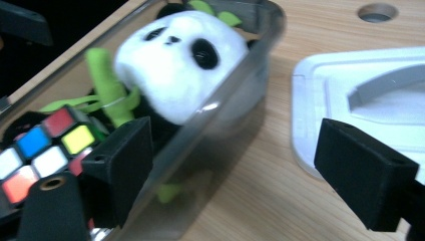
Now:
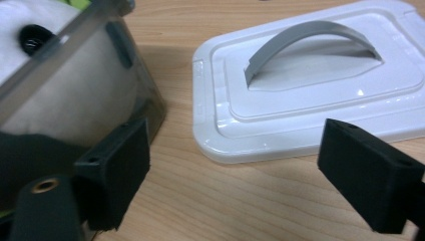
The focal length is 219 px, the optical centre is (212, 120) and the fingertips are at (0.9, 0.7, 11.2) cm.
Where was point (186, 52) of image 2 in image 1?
[285, 64]
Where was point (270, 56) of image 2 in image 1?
[386, 90]
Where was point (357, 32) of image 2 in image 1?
out of view
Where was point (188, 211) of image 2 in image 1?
[283, 212]
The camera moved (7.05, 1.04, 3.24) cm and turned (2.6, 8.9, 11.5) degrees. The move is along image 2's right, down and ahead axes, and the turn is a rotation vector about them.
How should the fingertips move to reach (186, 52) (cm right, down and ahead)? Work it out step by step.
Same point in image 1: (285, 64)
Lens distortion: small
With the camera's turn undone = (285, 64) rotated by (-2.6, -8.9, -11.5) degrees = (237, 67)
Shift in x = 237 - 186 = 51 px
Pixels from centre = 237 - 212 = 25 px
Depth = (focal length * move right - pixels from centre * move ahead) / shift = (219 * 7.05 - 25 * 3.24) / 51 = (1543.95 - 81) / 51 = 1462.95 / 51 = 28.7 cm
Right of the camera = (x - centre x) * depth / focal length = (186 - 212) * 28.7 / 219 = -3.4 cm
Down from the camera = (y - centre y) * depth / focal length = (52 - 120) * 28.7 / 219 = -8.9 cm
From the fingertips = (right, down, depth) - fingertips = (-3.4, -8.9, 28.7) - (0.9, 0.7, 11.2) = (-4.3, -9.6, 17.5) cm
Between the fingers? no
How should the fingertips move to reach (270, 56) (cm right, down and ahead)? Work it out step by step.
Same point in image 1: (386, 90)
Lens distortion: small
With the camera's turn undone = (386, 90) rotated by (-2.6, -8.9, -11.5) degrees = (328, 75)
Shift in x = 328 - 270 = 58 px
Pixels from centre = 328 - 212 = 116 px
Depth = (focal length * move right - pixels from centre * move ahead) / shift = (219 * 7.05 - 116 * 3.24) / 58 = (1543.95 - 375.84) / 58 = 1168.11 / 58 = 20.1 cm
Right of the camera = (x - centre x) * depth / focal length = (270 - 212) * 20.1 / 219 = 5.3 cm
Down from the camera = (y - centre y) * depth / focal length = (56 - 120) * 20.1 / 219 = -5.9 cm
From the fingertips = (right, down, depth) - fingertips = (5.3, -5.9, 20.1) - (0.9, 0.7, 11.2) = (4.4, -6.6, 8.9) cm
Between the fingers? no
